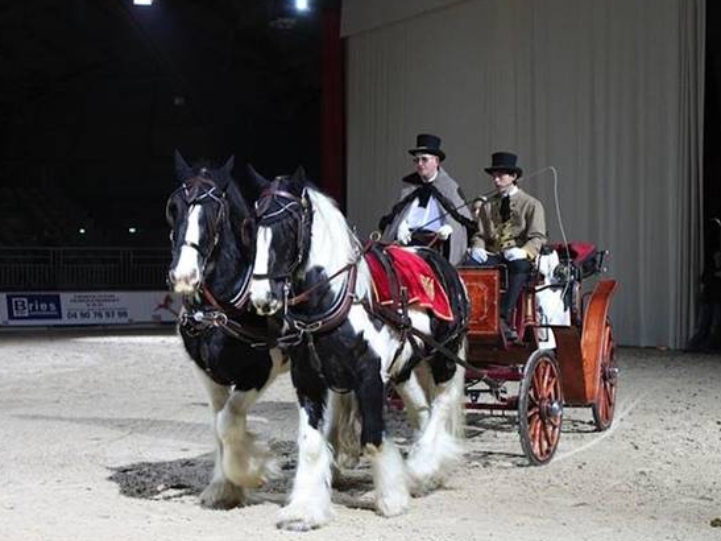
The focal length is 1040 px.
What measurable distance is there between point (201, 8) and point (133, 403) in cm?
1401

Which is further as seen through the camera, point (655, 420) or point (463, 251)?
point (655, 420)

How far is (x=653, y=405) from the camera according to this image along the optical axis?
9392mm

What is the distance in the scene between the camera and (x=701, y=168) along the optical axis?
14980 millimetres

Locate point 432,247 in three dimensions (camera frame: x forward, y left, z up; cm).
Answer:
(647, -45, 14)

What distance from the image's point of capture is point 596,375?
7344 mm

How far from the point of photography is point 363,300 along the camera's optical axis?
501cm

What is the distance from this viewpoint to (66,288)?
20265 mm

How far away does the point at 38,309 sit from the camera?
19650 mm

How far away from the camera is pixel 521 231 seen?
6.87 m

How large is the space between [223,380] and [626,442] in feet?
11.0

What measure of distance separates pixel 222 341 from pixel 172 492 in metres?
1.03

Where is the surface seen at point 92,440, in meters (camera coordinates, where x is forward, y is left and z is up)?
(7.54, 1.96, -1.24)

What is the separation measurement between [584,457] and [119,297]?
14.9 meters

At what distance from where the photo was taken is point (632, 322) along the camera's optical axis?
1569 cm

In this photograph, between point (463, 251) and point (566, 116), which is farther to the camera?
point (566, 116)

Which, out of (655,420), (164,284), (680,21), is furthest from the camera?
(164,284)

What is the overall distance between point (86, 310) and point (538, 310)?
14560 mm

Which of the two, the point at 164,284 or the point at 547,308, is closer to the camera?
the point at 547,308

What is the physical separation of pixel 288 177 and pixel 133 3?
12.8m

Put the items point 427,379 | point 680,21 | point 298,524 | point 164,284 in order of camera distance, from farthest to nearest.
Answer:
point 164,284 > point 680,21 > point 427,379 > point 298,524

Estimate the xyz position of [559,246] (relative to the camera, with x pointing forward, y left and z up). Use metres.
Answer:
(7.53, -1.44, 0.18)

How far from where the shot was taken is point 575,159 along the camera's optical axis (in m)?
16.5
